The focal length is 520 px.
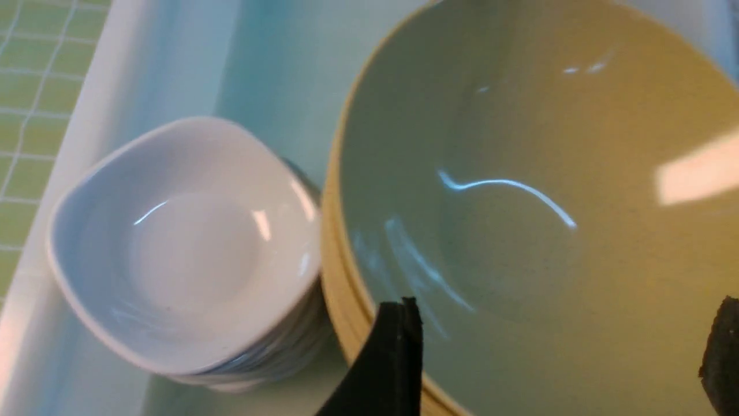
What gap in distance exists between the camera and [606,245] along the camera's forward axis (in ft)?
0.924

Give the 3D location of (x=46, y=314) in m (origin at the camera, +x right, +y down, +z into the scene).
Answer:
(-0.166, 0.051, 0.267)

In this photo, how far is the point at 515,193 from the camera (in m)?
0.295

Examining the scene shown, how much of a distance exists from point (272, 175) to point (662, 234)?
0.205 metres

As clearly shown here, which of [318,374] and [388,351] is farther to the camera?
[318,374]

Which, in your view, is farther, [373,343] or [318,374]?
[318,374]

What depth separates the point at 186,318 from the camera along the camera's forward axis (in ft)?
0.862

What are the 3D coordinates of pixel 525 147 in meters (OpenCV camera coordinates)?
(0.086, -0.038, 0.293)

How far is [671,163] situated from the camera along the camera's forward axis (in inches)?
10.68

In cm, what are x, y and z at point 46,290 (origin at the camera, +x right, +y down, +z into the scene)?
(-16.5, 3.9, 26.6)

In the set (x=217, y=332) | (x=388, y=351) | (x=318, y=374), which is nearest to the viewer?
(x=388, y=351)

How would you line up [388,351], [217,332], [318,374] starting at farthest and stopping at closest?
[318,374] → [217,332] → [388,351]

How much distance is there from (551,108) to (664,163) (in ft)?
0.210

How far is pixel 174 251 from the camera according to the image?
10.97 inches

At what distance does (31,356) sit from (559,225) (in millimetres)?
284

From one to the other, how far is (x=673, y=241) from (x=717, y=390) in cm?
17.5

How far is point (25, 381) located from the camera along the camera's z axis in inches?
10.11

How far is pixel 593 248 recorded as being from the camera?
11.15 inches

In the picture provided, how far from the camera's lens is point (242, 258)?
277mm

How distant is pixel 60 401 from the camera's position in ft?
0.927

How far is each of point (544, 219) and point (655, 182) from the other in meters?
0.059

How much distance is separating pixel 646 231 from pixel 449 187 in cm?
10.4
